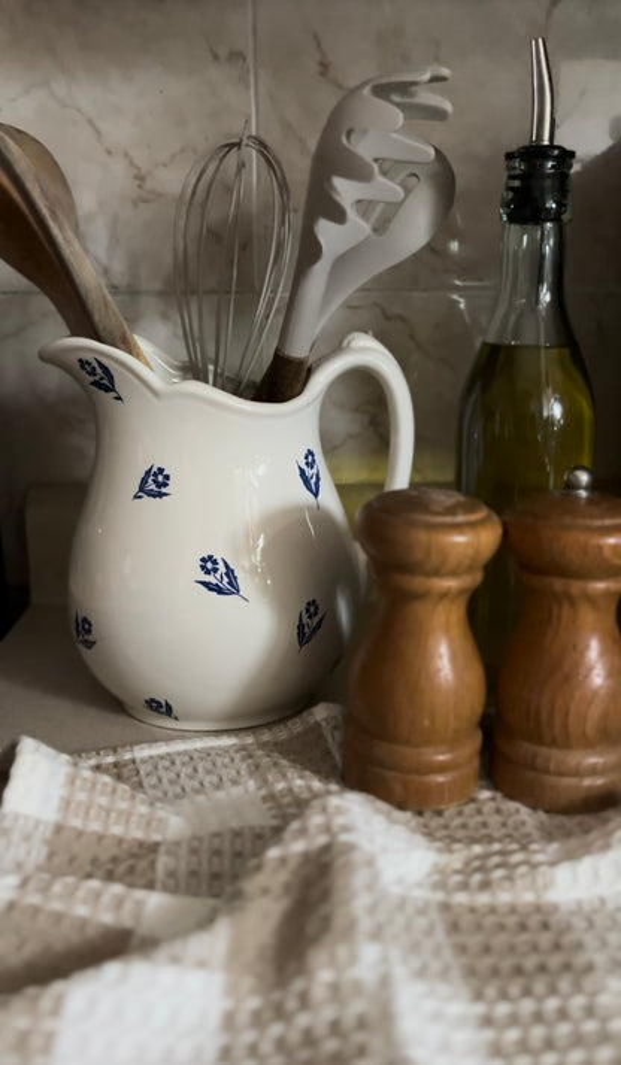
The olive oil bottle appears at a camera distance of 69.8 cm.
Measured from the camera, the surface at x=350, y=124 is 60.4 cm away.
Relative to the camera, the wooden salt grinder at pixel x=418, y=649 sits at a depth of 59.2 cm.
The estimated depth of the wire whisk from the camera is 79.4 cm.
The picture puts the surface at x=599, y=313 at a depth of 80.5 cm.
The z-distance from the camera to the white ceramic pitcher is 63.6 cm.
